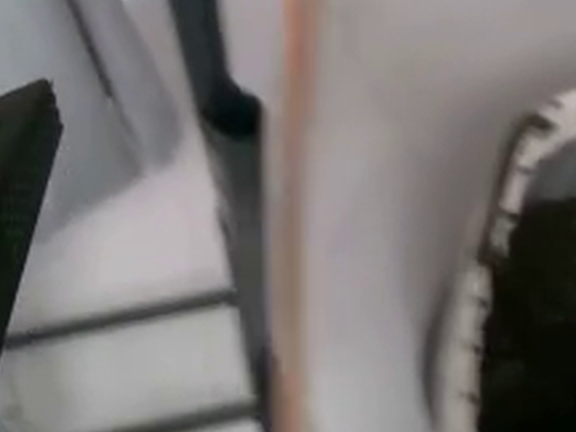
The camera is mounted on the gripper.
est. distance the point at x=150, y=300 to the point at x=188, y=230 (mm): 101
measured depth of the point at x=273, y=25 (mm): 1242
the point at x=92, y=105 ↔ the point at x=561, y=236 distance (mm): 657
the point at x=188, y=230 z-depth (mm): 1151
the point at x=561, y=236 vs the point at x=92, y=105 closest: point at x=92, y=105
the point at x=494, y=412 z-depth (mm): 1069
